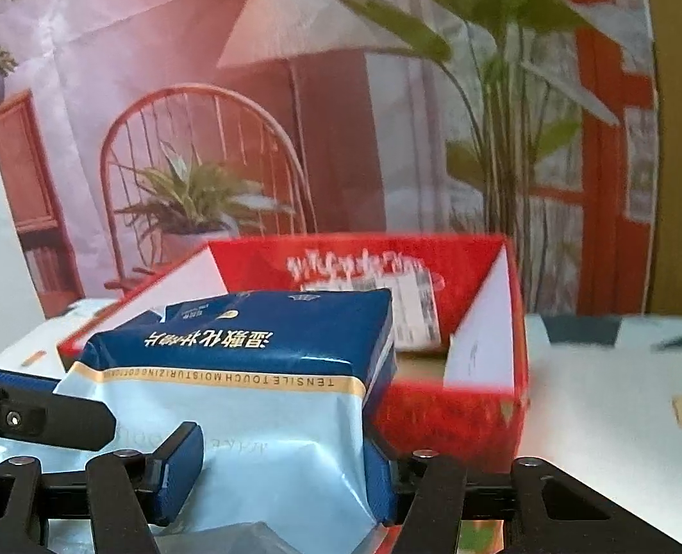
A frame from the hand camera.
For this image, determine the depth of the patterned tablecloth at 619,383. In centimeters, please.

39.4 centimeters

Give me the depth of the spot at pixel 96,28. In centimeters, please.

68.1 centimeters

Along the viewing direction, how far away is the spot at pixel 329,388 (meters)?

0.137 meters

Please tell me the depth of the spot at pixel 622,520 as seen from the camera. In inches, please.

2.4 inches

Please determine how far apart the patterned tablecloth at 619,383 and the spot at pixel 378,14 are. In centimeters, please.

52.0 centimeters

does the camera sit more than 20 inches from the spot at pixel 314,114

yes

